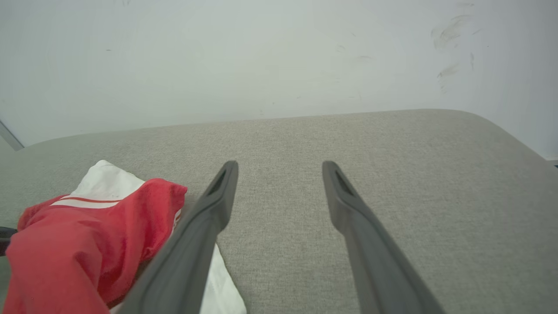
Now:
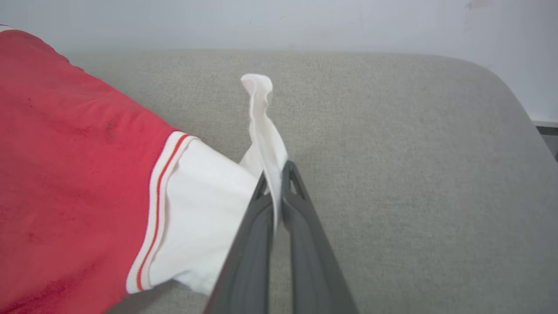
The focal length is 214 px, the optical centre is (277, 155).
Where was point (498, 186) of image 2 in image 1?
[511, 181]
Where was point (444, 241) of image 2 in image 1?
[484, 223]
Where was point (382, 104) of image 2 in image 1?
[395, 138]
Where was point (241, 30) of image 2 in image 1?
[267, 109]
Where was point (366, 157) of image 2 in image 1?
[395, 171]
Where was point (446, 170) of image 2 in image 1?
[463, 174]
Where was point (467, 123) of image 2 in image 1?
[467, 144]
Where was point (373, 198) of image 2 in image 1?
[411, 197]
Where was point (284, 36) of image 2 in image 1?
[300, 111]
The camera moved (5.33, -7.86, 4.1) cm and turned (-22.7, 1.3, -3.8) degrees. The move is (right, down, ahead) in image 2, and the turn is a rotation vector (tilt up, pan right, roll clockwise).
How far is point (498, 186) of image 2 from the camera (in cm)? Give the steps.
Match in image 1: (511, 181)
Lens distortion: too large to triangulate
Depth: about 20.4 cm
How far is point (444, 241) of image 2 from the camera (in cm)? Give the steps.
Match in image 1: (484, 223)
Lens distortion: too large to triangulate
Depth: about 18.0 cm
